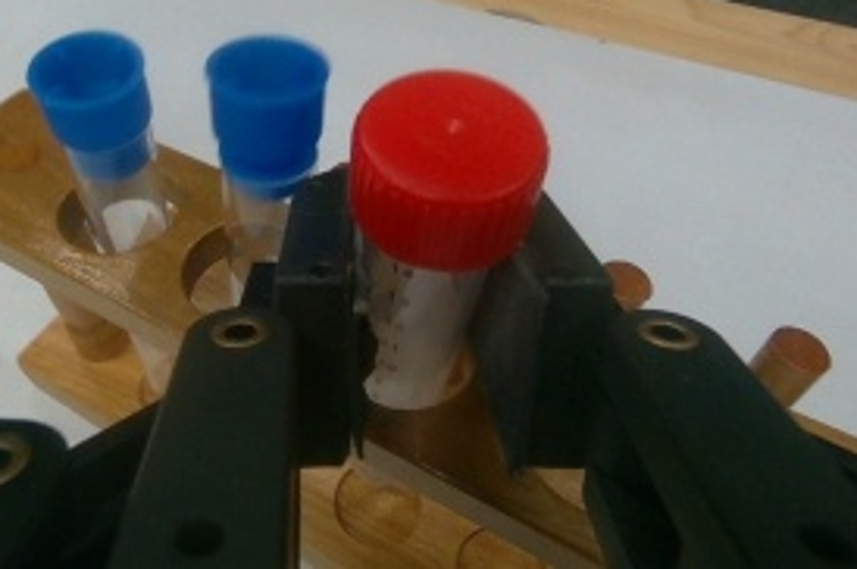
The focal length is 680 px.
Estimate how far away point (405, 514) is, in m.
0.154
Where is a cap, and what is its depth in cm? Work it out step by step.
Pixel: (267, 70)
Opposite edges: (211, 115), (320, 115)
Size in pixels = 320 - 211 = 109 px
Actual size ≈ 1.4 cm
Distance from the camera = focal length × actual size / size in pixels = 680 × 1.4 / 109 = 8.7 cm
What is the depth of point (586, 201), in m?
0.242
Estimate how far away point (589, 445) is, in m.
0.075
